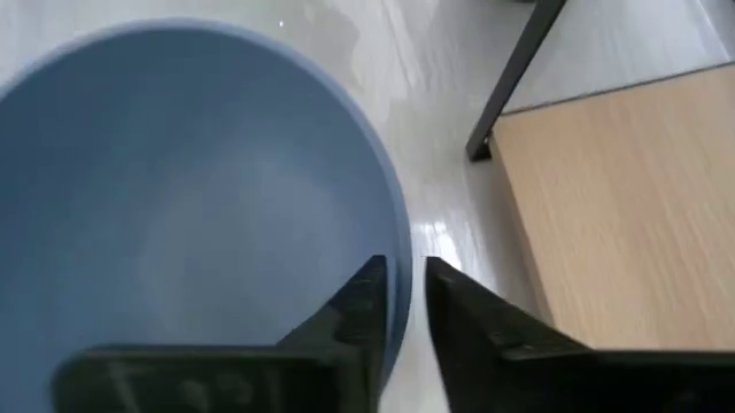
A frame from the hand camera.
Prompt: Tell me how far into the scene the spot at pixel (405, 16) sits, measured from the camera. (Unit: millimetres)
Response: 287

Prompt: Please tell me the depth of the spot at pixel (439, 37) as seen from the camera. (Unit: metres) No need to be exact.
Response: 0.28

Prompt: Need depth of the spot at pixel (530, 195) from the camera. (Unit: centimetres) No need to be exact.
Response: 19

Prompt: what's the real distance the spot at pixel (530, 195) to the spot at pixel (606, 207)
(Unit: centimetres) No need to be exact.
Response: 4

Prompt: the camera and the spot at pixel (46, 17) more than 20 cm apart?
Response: Yes.

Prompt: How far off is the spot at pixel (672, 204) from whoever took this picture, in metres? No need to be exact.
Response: 0.19

